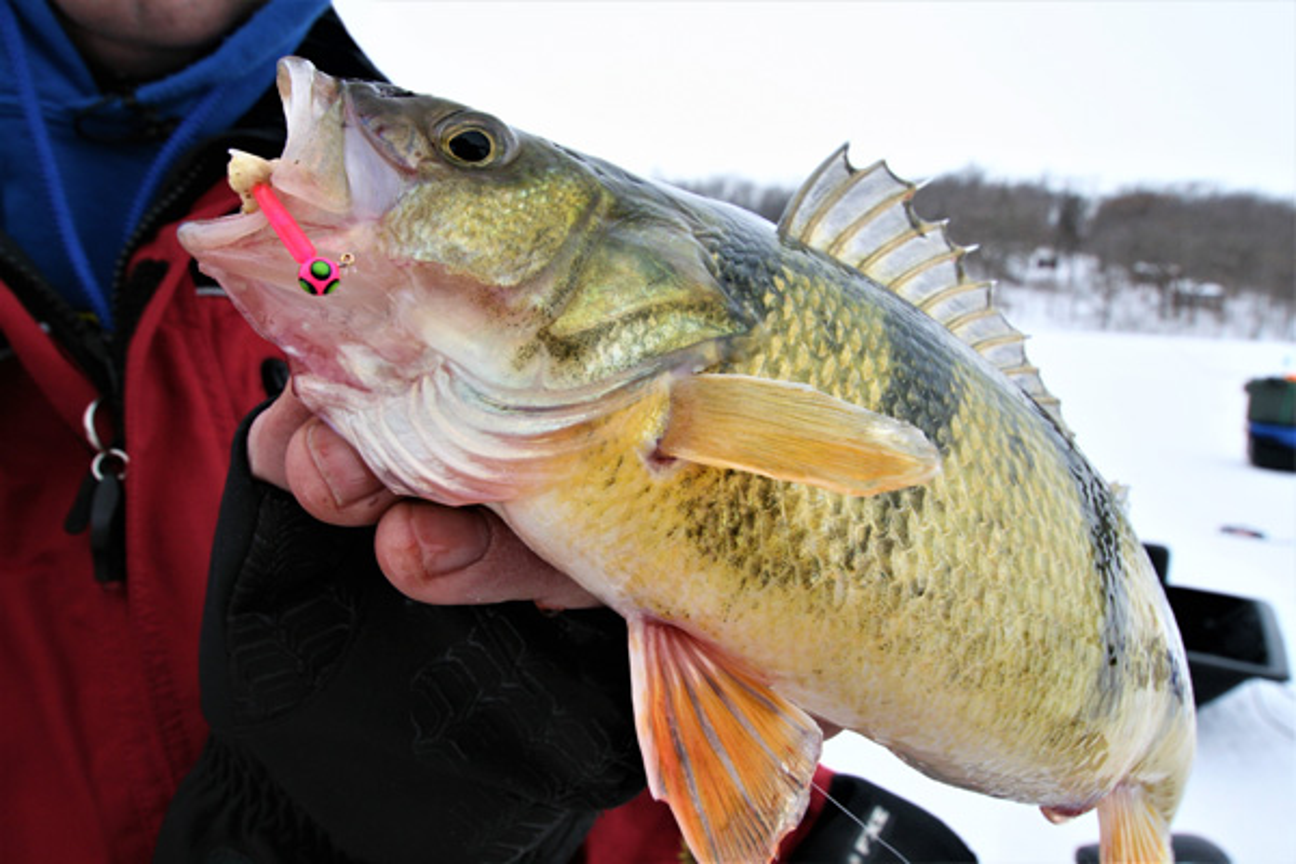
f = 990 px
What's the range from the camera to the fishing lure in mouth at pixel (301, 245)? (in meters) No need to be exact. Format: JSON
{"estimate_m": 0.17}
